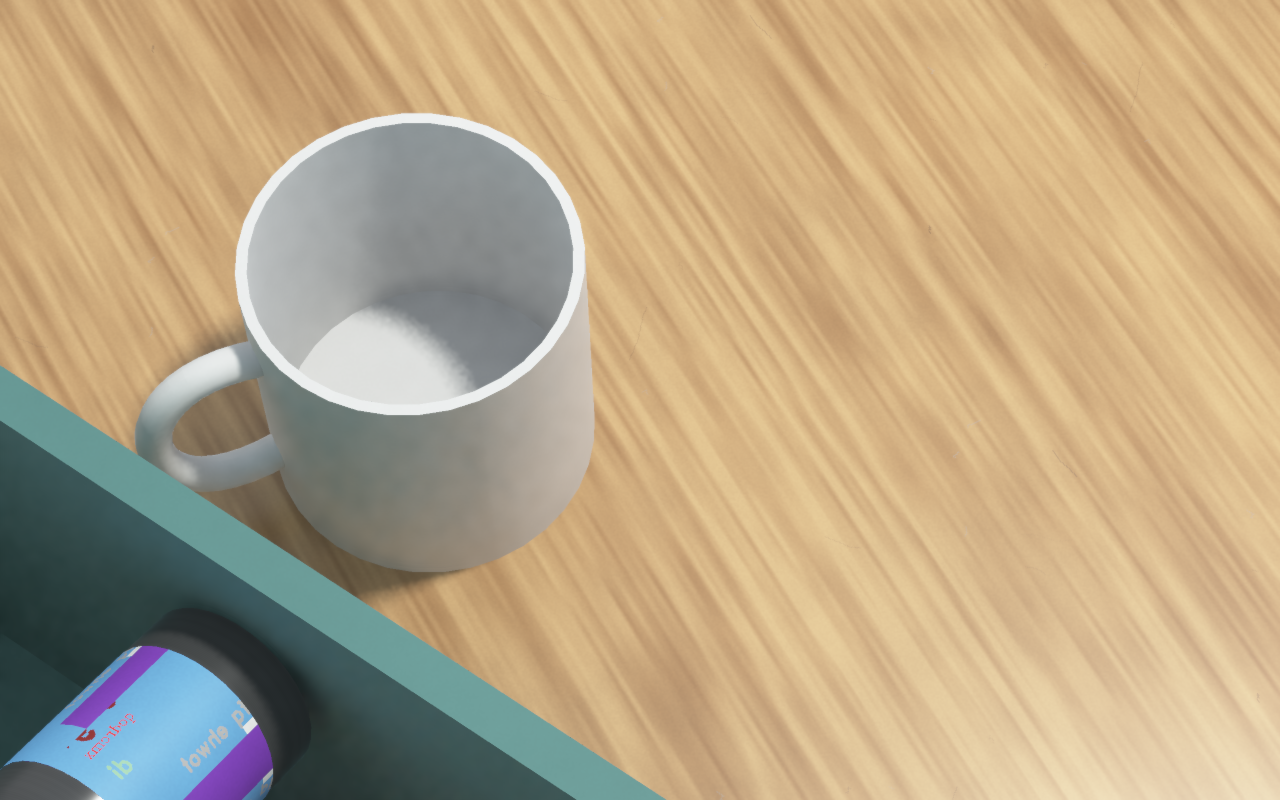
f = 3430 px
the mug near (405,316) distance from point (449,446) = 107 millimeters
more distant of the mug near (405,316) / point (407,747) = The mug near (405,316)
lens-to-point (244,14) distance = 1040 millimeters
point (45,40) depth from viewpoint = 1037 millimeters
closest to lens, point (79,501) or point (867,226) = Point (79,501)
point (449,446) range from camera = 887 millimeters
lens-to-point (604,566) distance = 951 millimeters
